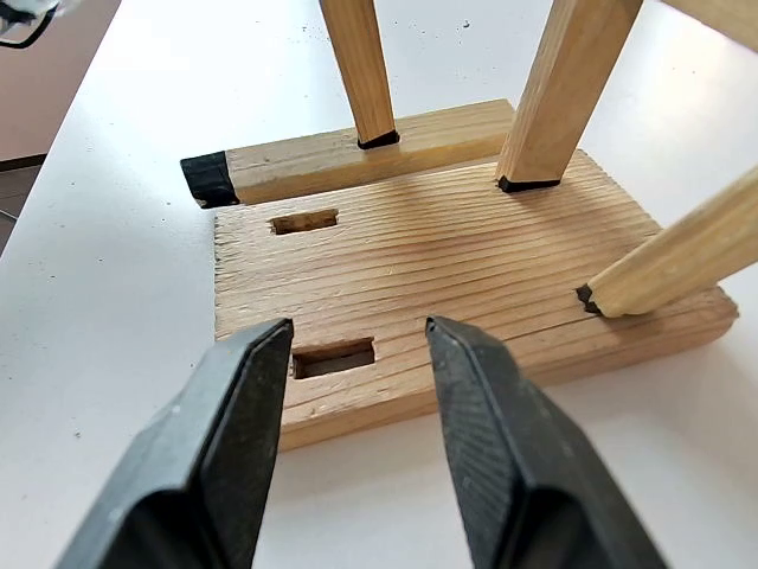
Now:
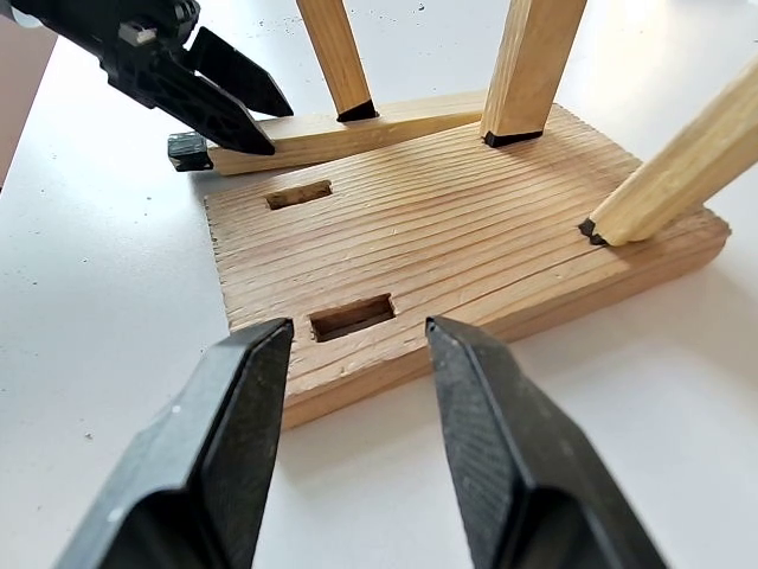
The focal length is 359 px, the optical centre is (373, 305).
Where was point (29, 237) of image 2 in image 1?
[54, 229]
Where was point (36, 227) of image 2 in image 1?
[62, 219]
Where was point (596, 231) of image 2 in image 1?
[592, 299]
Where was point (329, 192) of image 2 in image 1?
[335, 222]
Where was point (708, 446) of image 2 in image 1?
[673, 540]
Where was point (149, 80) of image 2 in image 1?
moved
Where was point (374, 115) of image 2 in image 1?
[394, 143]
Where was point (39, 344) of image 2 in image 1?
[48, 338]
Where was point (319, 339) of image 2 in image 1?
[297, 376]
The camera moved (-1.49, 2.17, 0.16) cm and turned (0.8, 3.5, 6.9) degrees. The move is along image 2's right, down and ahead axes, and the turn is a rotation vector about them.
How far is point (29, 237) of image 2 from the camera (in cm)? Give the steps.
Same point in image 1: (54, 229)
Lens distortion: small
Without the rotation = (54, 229) rotated by (-0.8, -3.5, -6.9) degrees = (6, 272)
Parallax in y = 272 − 237 = 35 px
Pixels from centre = 272 − 305 = -33 px
Depth = (focal length × move down − pixels from centre × move ahead) ÷ parallax = (359 × 2.17 − (-33) × 0.16) ÷ 35 = (779.03 − (-5.28)) ÷ 35 = 784.31 ÷ 35 = 22.4 cm
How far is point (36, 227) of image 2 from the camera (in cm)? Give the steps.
Same point in image 1: (62, 219)
Lens distortion: small
Without the rotation = (62, 219) rotated by (-0.8, -3.5, -6.9) degrees = (14, 261)
Parallax in y = 261 − 227 = 34 px
Pixels from centre = 261 − 305 = -44 px
Depth = (focal length × move down − pixels from centre × move ahead) ÷ parallax = (359 × 2.17 − (-44) × 0.16) ÷ 34 = (779.03 − (-7.04)) ÷ 34 = 786.07 ÷ 34 = 23.1 cm
